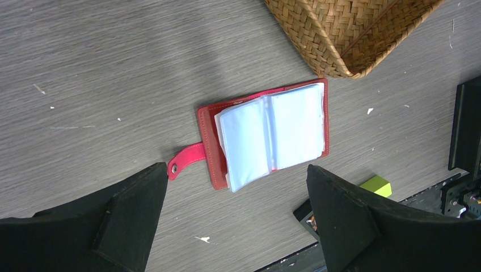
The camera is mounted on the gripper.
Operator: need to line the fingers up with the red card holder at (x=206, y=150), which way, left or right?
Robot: Left
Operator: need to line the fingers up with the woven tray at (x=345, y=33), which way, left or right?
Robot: Right
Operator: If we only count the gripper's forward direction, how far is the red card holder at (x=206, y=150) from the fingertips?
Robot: About 8.4 cm
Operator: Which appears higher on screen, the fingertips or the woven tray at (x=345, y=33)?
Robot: The woven tray at (x=345, y=33)
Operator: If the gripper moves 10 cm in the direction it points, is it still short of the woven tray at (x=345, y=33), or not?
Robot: Yes
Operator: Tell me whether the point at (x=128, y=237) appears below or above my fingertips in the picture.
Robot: Below
